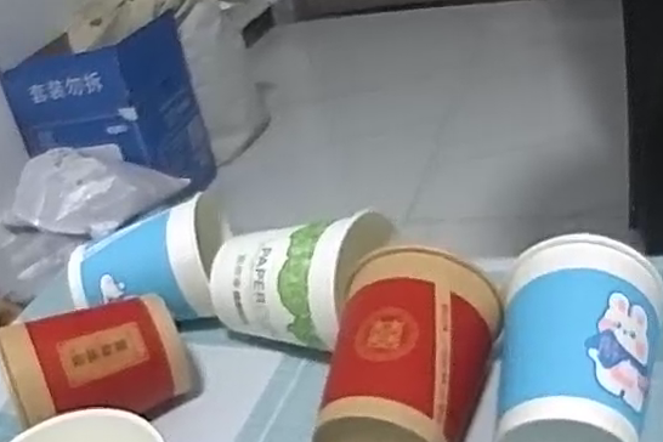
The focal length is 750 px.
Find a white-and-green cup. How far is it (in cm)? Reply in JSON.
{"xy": [275, 282], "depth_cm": 36.0}
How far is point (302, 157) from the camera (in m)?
1.68
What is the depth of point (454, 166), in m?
1.48
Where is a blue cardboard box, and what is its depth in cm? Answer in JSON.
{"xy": [126, 95], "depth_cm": 136.2}
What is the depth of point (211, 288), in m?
0.39
